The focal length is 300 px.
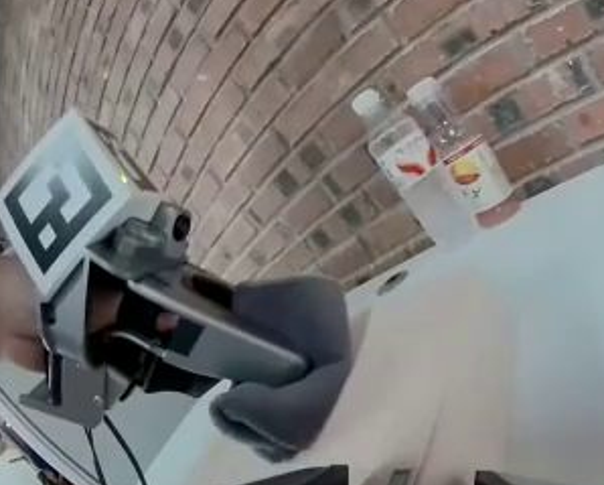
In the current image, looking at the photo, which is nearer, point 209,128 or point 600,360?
point 600,360

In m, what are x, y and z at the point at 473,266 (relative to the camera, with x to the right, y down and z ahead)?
(0.186, 0.021, 0.301)

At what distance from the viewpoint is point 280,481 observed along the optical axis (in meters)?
0.072

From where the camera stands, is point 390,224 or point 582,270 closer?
point 582,270

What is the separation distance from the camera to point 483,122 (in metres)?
0.362

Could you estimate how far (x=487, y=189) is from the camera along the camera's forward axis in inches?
13.16

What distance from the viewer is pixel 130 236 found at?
0.538 ft

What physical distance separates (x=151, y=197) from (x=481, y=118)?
387mm

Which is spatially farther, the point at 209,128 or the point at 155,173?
the point at 155,173

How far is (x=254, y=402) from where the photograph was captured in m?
0.169

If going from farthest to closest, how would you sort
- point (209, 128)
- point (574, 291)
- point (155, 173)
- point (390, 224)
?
point (155, 173) → point (209, 128) → point (390, 224) → point (574, 291)

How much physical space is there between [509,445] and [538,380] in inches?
1.77

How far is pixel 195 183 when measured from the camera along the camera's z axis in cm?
71.0

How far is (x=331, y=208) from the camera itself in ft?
1.822

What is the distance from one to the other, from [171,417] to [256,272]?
2.615 ft

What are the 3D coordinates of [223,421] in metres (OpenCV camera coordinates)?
(-0.052, 0.101, 0.168)

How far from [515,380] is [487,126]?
1.147ft

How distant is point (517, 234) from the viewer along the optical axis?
28.5 cm

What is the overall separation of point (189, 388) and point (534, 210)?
0.402m

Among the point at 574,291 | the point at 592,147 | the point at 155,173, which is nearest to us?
the point at 574,291

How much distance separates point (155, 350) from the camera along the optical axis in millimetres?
158

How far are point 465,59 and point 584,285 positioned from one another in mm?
331

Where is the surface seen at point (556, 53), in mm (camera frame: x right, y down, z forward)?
(280, -256, 278)
